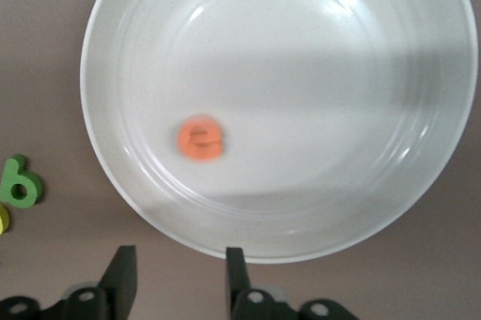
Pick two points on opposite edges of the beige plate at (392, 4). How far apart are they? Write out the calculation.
Physical size ~ 19.6 cm
Edge pixels: (81, 86), (474, 86)
Apparent size = 474 - 81 = 393 px
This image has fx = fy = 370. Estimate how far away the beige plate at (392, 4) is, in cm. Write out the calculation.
Distance = focal length * physical size / apparent size = 370 * 19.6 / 393 = 18.5 cm
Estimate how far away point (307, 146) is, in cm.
21.4
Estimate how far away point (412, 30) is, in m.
0.185
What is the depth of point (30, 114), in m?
0.220
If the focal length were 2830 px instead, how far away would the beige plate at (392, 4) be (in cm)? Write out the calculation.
Distance = focal length * physical size / apparent size = 2830 * 19.6 / 393 = 141.1 cm
